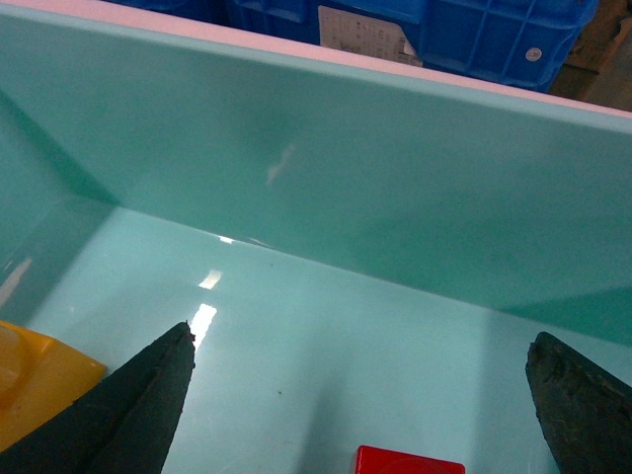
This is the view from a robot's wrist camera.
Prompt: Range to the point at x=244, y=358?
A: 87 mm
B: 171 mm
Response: B: 171 mm

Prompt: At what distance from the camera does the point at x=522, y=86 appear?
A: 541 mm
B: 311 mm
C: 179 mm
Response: B: 311 mm

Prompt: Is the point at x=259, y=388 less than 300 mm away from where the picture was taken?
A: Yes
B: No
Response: A: Yes

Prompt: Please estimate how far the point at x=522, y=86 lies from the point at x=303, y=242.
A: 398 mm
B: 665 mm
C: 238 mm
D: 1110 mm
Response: C: 238 mm

